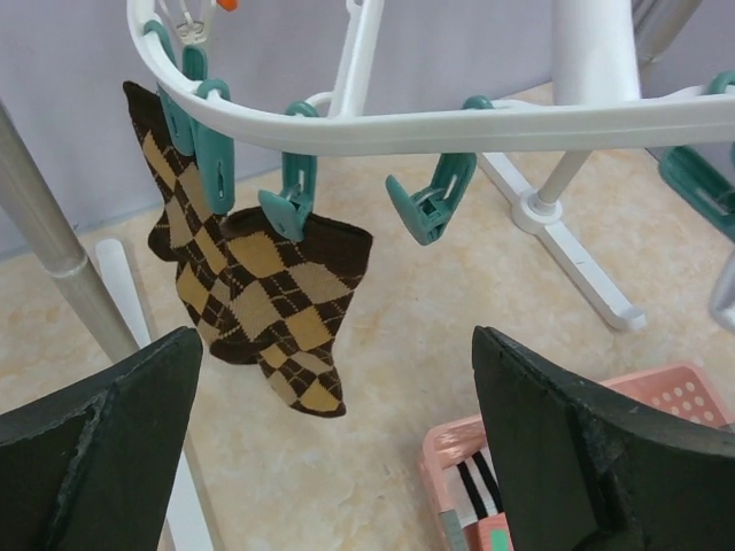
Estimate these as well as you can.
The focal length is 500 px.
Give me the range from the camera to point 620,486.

About 7.4 cm

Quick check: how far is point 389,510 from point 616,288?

About 37.4 cm

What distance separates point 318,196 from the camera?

About 64.1 cm

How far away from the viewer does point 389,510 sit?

About 46.5 cm

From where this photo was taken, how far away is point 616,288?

About 61.3 cm

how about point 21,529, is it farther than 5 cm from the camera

Yes

